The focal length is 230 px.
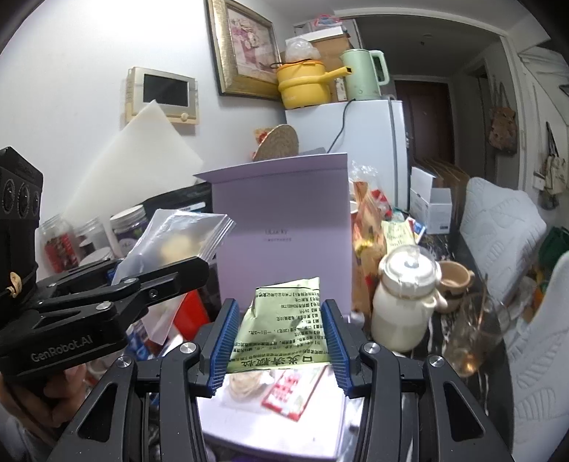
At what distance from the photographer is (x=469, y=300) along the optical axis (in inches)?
8.96

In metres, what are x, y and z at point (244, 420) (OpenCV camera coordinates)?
(-0.054, 0.257, 0.223)

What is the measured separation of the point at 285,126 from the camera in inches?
22.95

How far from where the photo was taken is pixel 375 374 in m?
0.058

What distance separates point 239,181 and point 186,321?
23.6 centimetres

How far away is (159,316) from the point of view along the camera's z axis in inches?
4.85

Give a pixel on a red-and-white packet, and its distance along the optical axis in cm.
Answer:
(296, 394), 25.1 cm

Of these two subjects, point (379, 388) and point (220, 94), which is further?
point (220, 94)

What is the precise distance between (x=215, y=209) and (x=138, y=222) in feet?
0.439

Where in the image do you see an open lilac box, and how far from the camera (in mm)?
(270,427), 211 mm

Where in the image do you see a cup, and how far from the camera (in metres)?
(455, 278), 0.344 metres

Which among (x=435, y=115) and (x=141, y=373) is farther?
(x=435, y=115)

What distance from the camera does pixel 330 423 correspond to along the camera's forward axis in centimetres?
20.7

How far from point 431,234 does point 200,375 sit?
75.7cm

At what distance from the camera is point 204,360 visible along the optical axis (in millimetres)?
67

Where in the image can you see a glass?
(475, 335)

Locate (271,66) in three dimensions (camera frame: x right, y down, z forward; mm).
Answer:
(-56, -773, 852)

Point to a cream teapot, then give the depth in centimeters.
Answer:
[406,306], 25.1 centimeters

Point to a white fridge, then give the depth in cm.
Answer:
[362, 149], 84.6 cm

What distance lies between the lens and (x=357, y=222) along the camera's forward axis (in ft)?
1.148

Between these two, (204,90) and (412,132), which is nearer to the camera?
(204,90)

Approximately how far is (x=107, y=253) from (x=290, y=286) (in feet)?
0.890

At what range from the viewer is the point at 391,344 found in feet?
0.927
